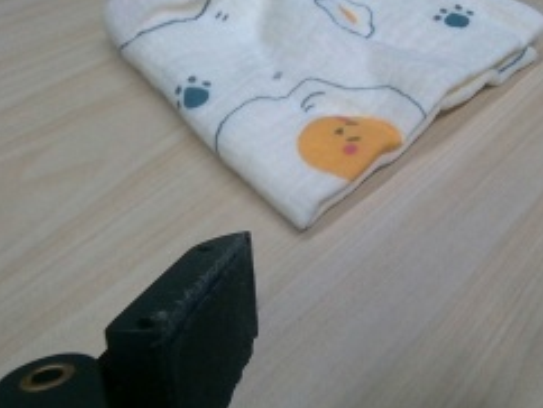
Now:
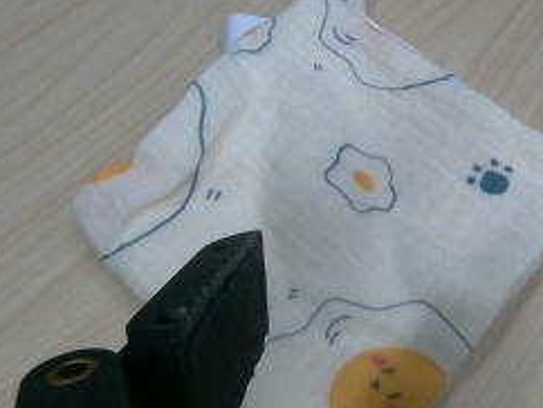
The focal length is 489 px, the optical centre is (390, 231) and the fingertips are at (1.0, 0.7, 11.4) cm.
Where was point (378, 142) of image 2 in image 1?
out of view
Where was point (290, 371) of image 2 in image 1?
[268, 119]
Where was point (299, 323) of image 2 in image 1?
[280, 93]
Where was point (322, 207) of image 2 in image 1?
[310, 17]
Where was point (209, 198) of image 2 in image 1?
[218, 17]
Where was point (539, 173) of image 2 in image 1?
[496, 16]
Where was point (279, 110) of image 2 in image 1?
out of view
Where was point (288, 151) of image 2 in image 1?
out of view
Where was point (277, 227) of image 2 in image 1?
[270, 35]
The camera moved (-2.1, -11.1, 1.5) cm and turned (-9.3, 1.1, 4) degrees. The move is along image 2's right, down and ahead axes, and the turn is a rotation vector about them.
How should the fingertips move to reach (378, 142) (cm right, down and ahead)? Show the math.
In image 1: out of view, so can't triangulate
Depth ~ 19.3 cm
Right of the camera = (x - centre x) * depth / focal length = (378 - 390) * 19.3 / 489 = -0.5 cm
Down from the camera = (y - centre y) * depth / focal length = (142 - 231) * 19.3 / 489 = -3.5 cm
Offset = (right, down, depth) - fingertips = (-0.5, -3.5, 19.3) - (1.0, 0.7, 11.4) = (-1.5, -4.2, 7.9) cm
Between the fingers? no
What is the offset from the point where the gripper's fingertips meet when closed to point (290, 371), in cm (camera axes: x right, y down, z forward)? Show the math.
In image 1: (268, 119)
Lens distortion: small
With the camera's turn undone = (268, 119) rotated by (9.3, -1.1, -4) degrees = (241, 41)
Parallax in y = 41 - 371 = -330 px
Pixels from centre = 41 - 231 = -190 px
Depth = (focal length * move down - pixels from centre * move ahead) / parallax = (489 * (-11.1) - (-190) * 1.5) / (-330) = (-5427.9 - (-285)) / (-330) = -5142.9 / (-330) = 15.6 cm
Right of the camera = (x - centre x) * depth / focal length = (290 - 390) * 15.6 / 489 = -3.2 cm
Down from the camera = (y - centre y) * depth / focal length = (371 - 231) * 15.6 / 489 = 4.5 cm
Offset = (right, down, depth) - fingertips = (-3.2, 4.5, 15.6) - (1.0, 0.7, 11.4) = (-4.2, 3.8, 4.2) cm
Between the fingers? no
